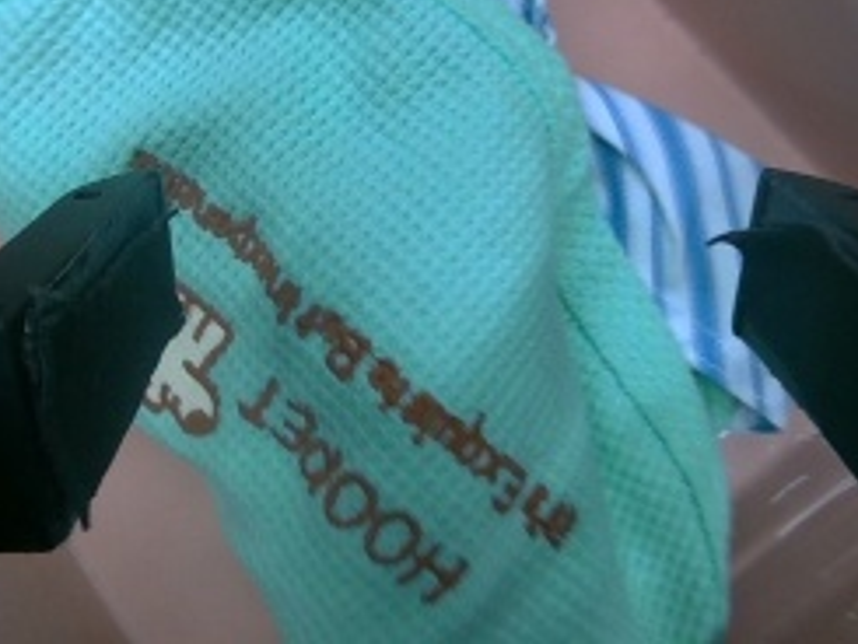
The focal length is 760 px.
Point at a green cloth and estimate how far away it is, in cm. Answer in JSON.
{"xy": [362, 208], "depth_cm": 11.9}
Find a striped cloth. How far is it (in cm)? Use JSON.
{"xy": [660, 180], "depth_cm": 14.3}
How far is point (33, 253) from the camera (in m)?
0.08
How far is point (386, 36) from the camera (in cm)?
12.3
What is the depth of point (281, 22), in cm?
12.6
